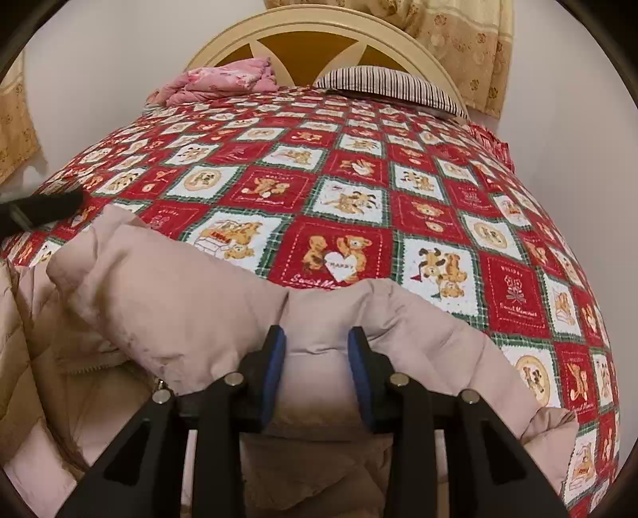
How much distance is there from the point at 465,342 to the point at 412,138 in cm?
51.9

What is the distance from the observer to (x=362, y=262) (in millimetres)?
193

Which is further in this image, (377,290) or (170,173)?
(170,173)

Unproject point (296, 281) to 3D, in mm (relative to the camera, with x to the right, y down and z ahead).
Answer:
(-11, 7, 181)

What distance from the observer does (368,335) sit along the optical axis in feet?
0.363

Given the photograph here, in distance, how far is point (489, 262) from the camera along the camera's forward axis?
0.660 feet

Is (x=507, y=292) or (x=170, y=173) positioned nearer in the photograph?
(x=507, y=292)

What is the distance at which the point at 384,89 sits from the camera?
0.750 m

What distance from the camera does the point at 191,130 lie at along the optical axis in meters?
0.454

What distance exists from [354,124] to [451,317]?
531 millimetres

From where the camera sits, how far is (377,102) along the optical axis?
2.607 ft

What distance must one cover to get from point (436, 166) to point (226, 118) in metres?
0.501

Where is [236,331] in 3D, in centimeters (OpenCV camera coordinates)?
(-3.4, 2.7, 10.3)

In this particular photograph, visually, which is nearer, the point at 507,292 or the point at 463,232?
the point at 507,292

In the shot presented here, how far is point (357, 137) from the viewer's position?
0.408m

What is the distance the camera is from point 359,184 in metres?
0.282

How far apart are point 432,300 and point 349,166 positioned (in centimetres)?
22.3
